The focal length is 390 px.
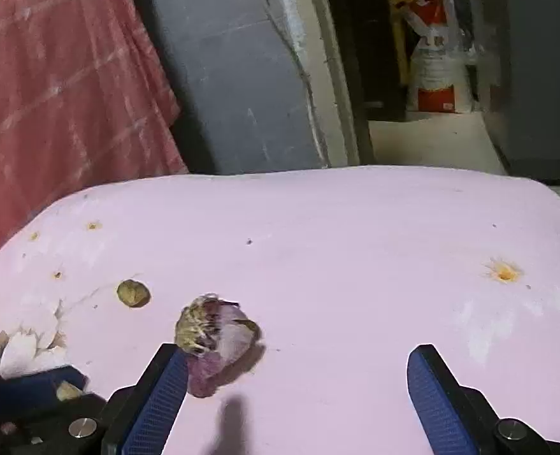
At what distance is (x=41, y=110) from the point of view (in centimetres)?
38.3

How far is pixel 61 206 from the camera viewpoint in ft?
1.061

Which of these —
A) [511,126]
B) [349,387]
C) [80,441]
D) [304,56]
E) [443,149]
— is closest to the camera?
[80,441]

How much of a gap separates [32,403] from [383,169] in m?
0.241

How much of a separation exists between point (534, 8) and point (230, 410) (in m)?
0.929

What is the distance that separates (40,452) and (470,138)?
4.485 feet

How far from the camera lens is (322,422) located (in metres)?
0.123

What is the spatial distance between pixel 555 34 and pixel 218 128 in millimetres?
768

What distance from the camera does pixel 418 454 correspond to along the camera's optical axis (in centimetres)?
10.2

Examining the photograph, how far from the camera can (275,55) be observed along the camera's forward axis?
564 millimetres

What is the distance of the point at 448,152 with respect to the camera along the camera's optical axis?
3.808ft

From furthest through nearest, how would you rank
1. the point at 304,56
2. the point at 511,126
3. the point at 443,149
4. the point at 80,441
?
the point at 443,149, the point at 511,126, the point at 304,56, the point at 80,441

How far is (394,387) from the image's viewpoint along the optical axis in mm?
125

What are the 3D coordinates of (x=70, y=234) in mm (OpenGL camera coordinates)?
(-166, -4, -279)

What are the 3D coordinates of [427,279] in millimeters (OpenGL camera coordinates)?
(62, -22, -157)

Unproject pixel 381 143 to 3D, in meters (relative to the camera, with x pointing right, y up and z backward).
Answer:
(0.350, 0.293, -1.310)

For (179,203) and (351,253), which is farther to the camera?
(179,203)

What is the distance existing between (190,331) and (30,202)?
0.352 m

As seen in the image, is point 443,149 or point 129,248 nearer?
point 129,248

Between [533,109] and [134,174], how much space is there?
88.4cm

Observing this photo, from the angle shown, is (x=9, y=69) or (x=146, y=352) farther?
(x=9, y=69)

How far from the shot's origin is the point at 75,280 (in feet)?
0.782

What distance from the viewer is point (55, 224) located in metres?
0.296
